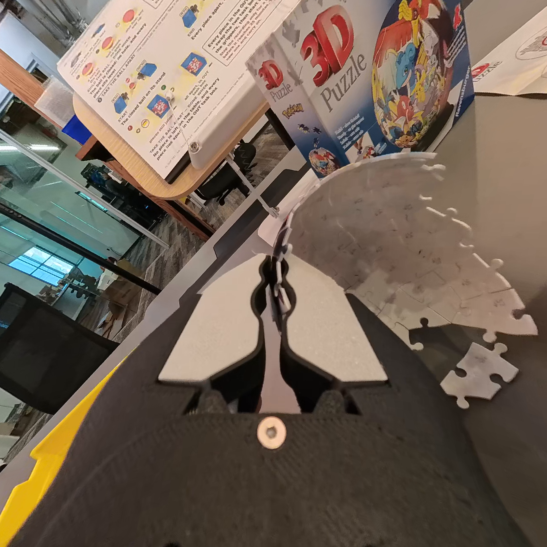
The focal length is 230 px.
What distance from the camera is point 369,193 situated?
0.148 metres

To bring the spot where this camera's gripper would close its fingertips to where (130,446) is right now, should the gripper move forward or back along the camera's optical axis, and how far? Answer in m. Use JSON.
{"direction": "back", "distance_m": 0.095}

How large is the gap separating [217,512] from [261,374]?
0.039 metres

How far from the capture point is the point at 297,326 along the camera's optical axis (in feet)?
0.260

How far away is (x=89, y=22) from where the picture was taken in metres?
2.978

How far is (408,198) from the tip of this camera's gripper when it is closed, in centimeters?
9.3

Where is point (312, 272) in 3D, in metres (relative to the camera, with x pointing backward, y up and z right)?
(-0.108, 0.001, 0.018)

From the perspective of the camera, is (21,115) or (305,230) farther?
(21,115)

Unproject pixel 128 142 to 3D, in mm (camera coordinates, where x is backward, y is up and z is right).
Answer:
(-283, 161, -179)

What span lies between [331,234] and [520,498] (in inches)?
6.55

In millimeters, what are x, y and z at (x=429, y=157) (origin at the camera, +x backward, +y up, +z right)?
(-115, 58, 78)

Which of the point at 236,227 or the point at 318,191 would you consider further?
the point at 236,227

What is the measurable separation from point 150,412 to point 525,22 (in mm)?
535

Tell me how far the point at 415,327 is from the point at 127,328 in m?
3.484

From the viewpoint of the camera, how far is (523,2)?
1.013 ft

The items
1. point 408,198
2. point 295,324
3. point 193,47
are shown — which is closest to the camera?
point 295,324

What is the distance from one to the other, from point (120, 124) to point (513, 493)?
0.458m

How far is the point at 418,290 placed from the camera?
0.172 m

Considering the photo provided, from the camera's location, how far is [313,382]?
6.7 centimetres

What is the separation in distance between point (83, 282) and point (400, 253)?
5924mm

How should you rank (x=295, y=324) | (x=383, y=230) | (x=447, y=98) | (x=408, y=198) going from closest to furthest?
(x=295, y=324) < (x=408, y=198) < (x=383, y=230) < (x=447, y=98)

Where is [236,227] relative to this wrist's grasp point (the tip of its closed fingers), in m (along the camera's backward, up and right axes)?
(-0.397, 0.098, -0.087)

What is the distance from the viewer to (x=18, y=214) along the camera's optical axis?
48.88 inches

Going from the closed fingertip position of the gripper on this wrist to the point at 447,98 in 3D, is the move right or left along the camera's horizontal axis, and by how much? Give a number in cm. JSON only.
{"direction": "right", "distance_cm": 18.7}

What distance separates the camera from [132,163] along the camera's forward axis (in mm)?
282

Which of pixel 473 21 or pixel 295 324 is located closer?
pixel 295 324

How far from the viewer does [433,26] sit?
209mm
